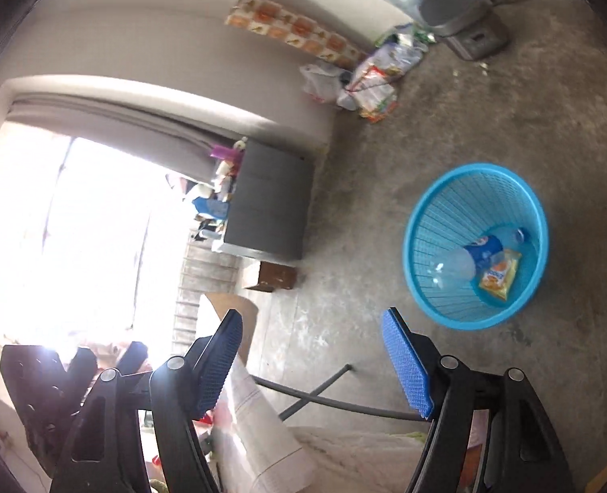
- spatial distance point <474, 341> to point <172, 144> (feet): 6
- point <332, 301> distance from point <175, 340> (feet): 7
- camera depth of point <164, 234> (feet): 7
